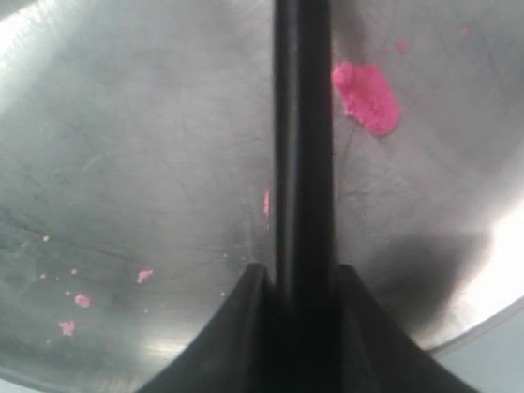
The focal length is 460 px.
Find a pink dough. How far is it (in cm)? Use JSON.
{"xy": [363, 88], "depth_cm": 12.3}
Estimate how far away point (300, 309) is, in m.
0.106
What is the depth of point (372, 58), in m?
0.122
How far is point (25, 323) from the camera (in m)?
0.136
